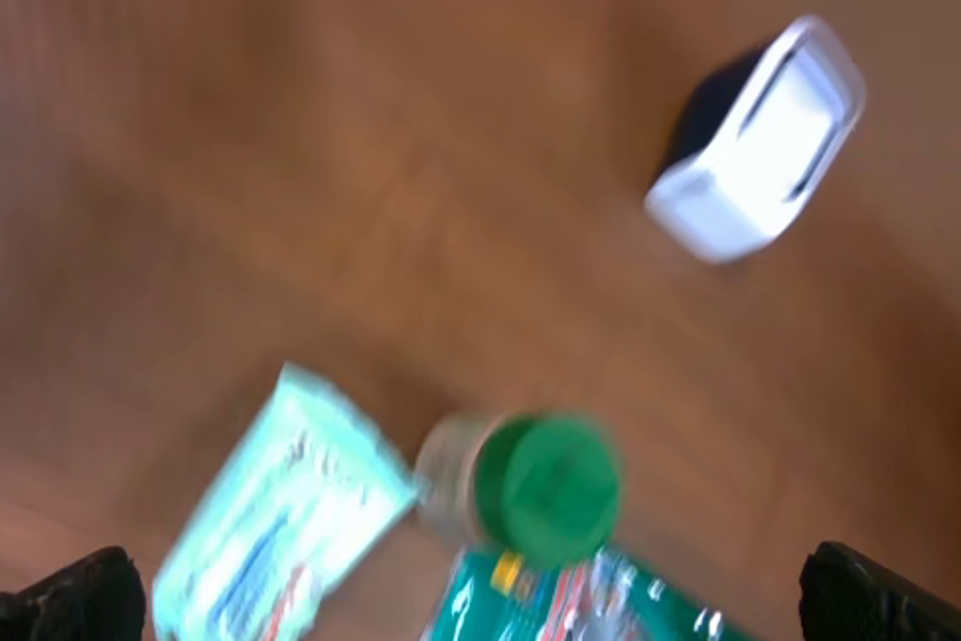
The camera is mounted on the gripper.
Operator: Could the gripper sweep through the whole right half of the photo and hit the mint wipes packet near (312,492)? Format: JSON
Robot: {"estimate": "no"}
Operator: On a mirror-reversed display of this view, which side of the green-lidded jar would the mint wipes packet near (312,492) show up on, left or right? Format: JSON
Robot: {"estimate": "right"}
